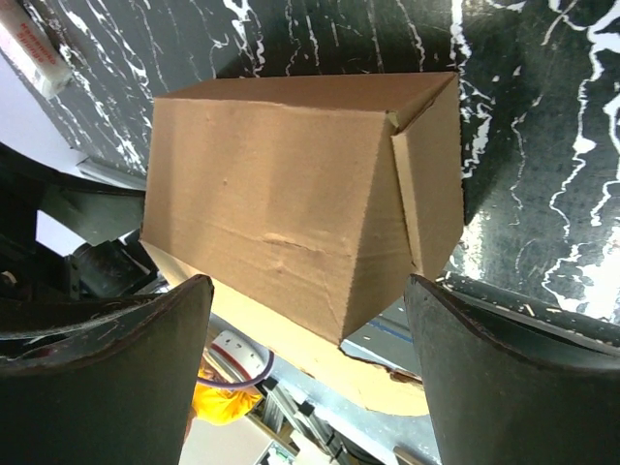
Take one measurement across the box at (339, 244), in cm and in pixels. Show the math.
Actual size: about 19.3 cm
Opposite edges: (147, 248), (456, 242)
Size in pixels = sqrt((456 - 147)^2 + (248 - 242)^2) = 309 px
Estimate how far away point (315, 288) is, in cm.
15.3
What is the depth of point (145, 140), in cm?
42.1
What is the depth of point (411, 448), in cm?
54.7
